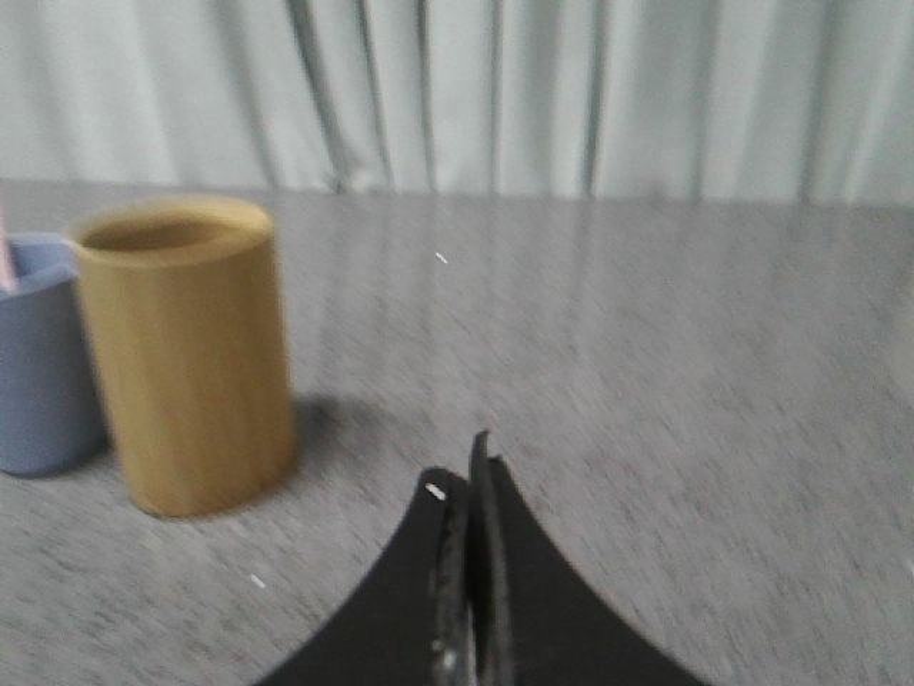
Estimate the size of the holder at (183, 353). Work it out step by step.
Actual size ≈ 14.7 cm
Opposite edges: (169, 199), (202, 515)
Apparent size = √((202 − 169)² + (515 − 199)²) = 318 px
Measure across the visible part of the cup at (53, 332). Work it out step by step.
Actual size ≈ 12.0 cm
Opposite edges: (53, 233), (53, 473)
Apparent size = 473 − 233 = 240 px
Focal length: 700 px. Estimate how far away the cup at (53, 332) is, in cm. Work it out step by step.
Depth = focal length × actual size ÷ apparent size = 700 × 12.0 ÷ 240 = 35.0 cm
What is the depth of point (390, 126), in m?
0.775
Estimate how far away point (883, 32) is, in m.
0.663
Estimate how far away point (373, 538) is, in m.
0.309
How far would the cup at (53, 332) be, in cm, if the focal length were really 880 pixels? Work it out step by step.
Depth = focal length × actual size ÷ apparent size = 880 × 12.0 ÷ 240 = 44.0 cm
